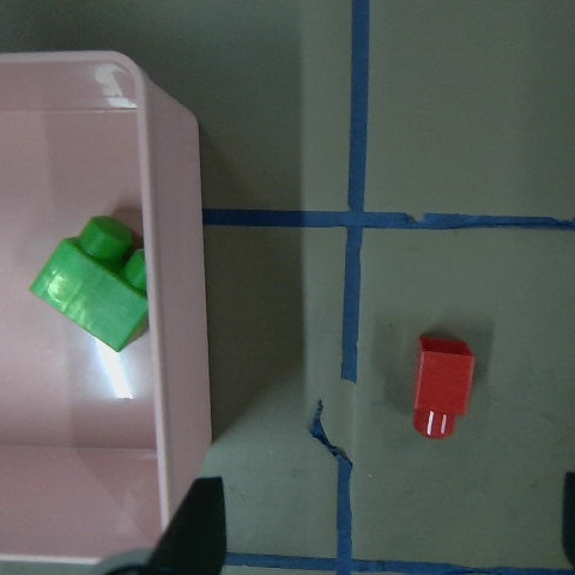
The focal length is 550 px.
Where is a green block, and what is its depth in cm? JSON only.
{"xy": [90, 282], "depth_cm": 31.3}
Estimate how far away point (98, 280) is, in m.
0.313
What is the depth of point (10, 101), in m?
0.304
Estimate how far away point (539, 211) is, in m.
0.332
